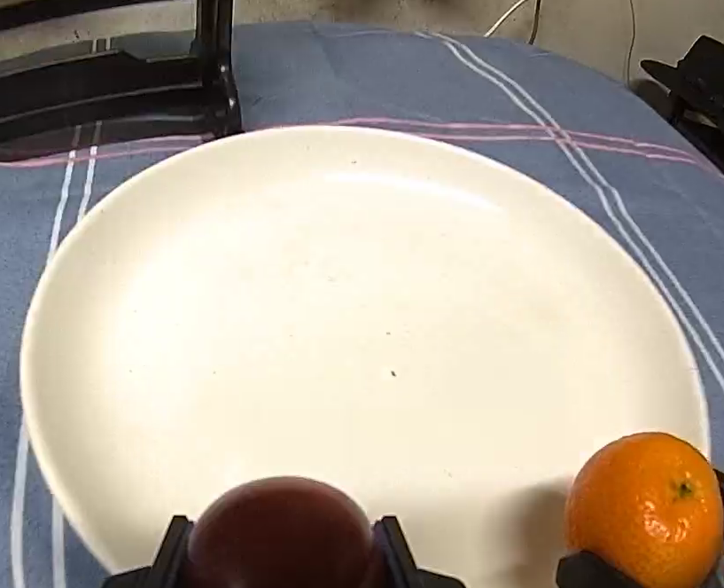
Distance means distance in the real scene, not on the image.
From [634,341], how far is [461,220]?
0.328ft

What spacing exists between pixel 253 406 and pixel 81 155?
0.207 m

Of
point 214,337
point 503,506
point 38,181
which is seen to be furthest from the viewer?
point 38,181

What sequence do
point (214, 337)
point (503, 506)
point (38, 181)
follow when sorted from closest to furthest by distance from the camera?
point (503, 506), point (214, 337), point (38, 181)

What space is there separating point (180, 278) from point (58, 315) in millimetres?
56

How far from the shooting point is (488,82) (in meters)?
0.404

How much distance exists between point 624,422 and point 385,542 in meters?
0.138

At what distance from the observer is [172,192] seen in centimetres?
22.8

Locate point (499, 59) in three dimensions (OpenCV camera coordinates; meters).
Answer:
(0.129, -0.215, 0.455)

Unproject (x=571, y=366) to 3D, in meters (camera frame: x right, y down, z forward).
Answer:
(0.090, 0.028, 0.219)

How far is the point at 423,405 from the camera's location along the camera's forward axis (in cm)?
19.3

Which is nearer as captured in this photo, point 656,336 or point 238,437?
point 238,437

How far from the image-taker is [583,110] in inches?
16.04

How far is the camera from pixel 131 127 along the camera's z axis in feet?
1.027

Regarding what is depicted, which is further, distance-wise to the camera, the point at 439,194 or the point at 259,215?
the point at 439,194

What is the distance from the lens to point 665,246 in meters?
0.296

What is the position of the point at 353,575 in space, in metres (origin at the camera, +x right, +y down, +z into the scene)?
(0.000, 0.049, 0.086)

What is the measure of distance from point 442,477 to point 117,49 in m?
0.274

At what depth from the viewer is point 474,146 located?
1.072 ft

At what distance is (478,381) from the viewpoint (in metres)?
0.205

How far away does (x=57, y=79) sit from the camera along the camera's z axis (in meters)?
0.253

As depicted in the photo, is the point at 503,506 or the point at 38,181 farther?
the point at 38,181

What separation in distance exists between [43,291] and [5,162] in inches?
6.54
